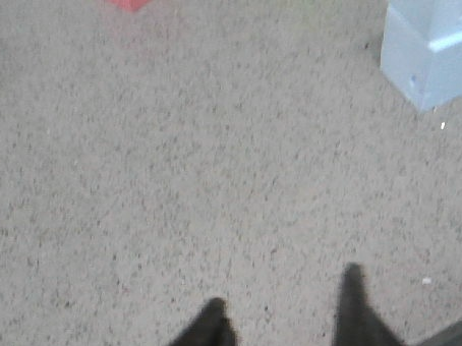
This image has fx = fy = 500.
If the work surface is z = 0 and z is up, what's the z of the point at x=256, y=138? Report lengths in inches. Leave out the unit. 0.0
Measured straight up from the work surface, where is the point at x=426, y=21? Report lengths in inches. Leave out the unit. 3.0
